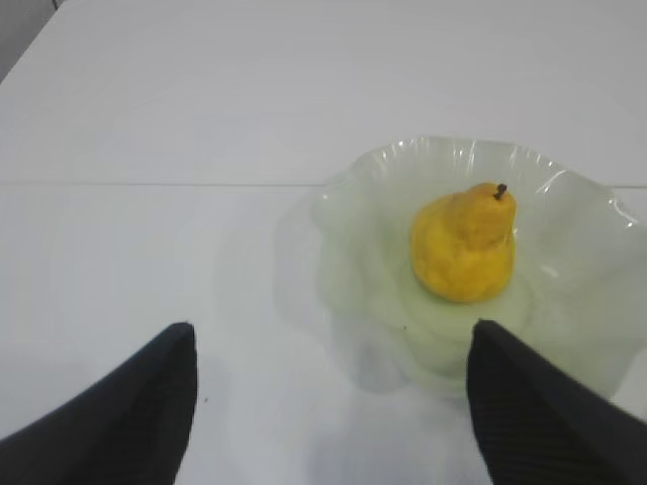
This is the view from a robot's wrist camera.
Query: How far off is point (236, 354) from whoever took this picture?
Result: Depth: 303 mm.
Query: Next: the yellow pear at (465, 244) or point (572, 54), which is closer to the camera?
Result: The yellow pear at (465, 244) is nearer the lens.
Query: what is distance of point (387, 173) to the camera
Result: Around 374 mm.
Query: In terms of distance to the camera, which is greater: point (637, 392) or point (189, 18)?
Result: Point (189, 18) is farther.
Query: distance camera point (471, 390)
Result: 117 mm, roughly.
Query: What depth would a depth sensor at the camera report for point (554, 398)?
Result: The depth is 83 mm.
Query: how far is it the yellow pear at (465, 244) to point (572, 54)
Result: Estimated: 388 mm.
Query: how far away is point (236, 354) from point (387, 173)
Result: They're about 171 mm apart.
